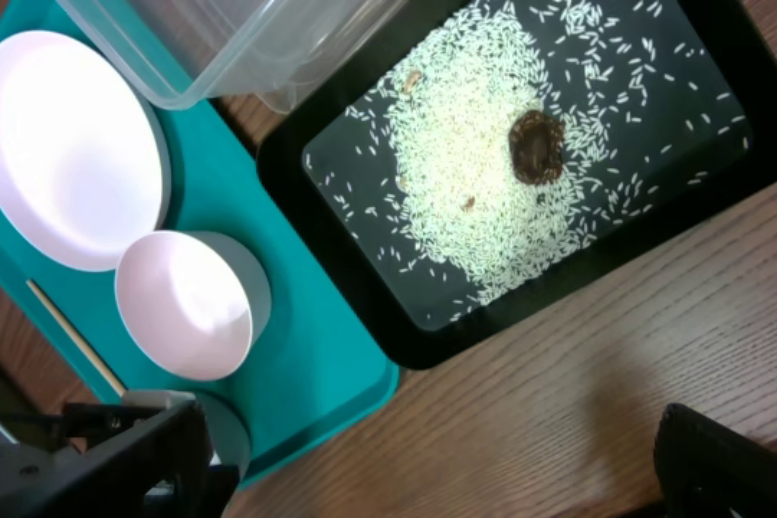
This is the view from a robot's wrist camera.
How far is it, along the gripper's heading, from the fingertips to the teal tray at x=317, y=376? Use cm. About 24.2 centimetres.
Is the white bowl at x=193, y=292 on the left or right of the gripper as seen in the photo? Left.
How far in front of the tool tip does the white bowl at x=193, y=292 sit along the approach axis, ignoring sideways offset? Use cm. About 26.6 centimetres.
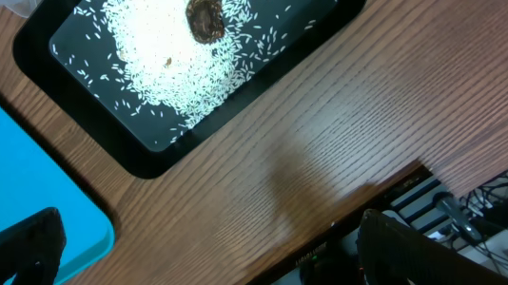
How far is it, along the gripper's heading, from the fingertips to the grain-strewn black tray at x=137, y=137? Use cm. About 22.9 centimetres.
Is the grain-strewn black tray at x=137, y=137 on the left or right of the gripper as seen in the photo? Left.
